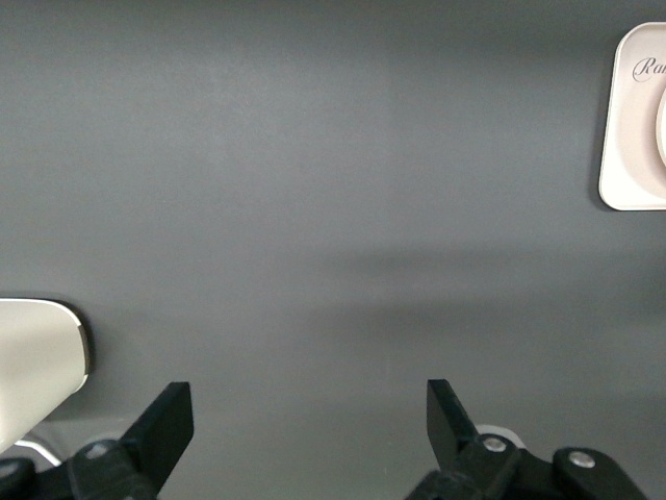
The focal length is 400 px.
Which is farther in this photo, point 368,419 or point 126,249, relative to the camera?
point 368,419

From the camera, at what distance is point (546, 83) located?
1.615 feet

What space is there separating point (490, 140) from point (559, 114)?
0.299ft

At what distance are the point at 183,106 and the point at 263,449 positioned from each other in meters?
0.482

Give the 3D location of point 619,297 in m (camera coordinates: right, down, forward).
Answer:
(0.394, 0.060, 0.556)

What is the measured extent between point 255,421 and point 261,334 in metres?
0.134

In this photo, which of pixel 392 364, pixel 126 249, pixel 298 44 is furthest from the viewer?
pixel 392 364

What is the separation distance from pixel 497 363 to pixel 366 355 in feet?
0.618

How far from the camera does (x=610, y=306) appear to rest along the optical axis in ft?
1.834

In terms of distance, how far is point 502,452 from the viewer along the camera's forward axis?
0.102m

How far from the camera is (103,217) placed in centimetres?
50.9

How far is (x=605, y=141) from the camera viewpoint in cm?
50.7

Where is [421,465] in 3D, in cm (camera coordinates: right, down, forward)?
(12.9, 31.7, 60.4)

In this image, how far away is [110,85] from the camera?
477mm

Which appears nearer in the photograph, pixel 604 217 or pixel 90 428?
pixel 604 217

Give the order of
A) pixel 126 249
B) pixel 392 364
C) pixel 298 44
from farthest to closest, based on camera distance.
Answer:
pixel 392 364, pixel 126 249, pixel 298 44

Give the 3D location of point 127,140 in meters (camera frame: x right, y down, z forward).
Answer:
(-0.256, -0.140, 0.490)

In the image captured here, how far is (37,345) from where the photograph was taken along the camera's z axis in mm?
454

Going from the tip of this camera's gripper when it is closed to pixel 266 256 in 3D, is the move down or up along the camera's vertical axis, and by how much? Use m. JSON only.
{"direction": "up", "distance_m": 0.059}

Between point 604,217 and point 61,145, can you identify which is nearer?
point 61,145

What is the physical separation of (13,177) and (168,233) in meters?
0.198

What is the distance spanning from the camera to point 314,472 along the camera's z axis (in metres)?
0.600

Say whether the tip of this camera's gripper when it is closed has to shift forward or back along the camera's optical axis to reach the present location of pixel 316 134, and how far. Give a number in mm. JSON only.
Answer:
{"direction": "forward", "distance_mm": 332}

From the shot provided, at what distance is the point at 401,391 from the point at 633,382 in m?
0.343

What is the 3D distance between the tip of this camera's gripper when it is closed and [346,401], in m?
0.438

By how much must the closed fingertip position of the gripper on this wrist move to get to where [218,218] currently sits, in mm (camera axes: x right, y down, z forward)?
(-141, -108, 350)

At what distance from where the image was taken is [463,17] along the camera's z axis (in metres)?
0.473
